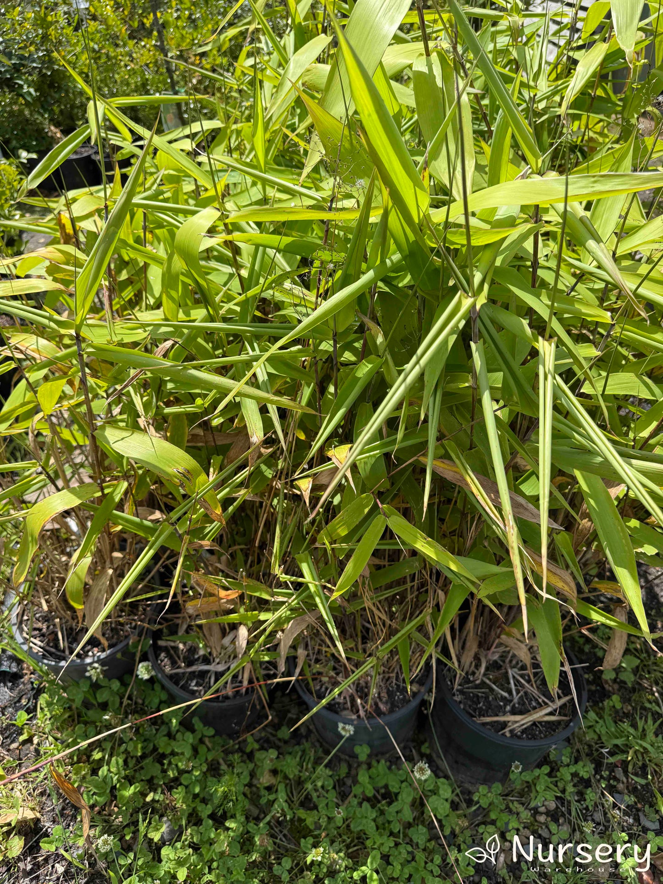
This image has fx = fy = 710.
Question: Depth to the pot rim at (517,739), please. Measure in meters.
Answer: 0.950 m

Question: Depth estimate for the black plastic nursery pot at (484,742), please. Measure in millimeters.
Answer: 960 mm

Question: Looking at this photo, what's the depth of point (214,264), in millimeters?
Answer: 858 mm

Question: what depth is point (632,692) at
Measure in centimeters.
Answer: 112.5 cm

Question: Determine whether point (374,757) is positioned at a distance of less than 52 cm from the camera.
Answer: no

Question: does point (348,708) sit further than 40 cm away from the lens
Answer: yes

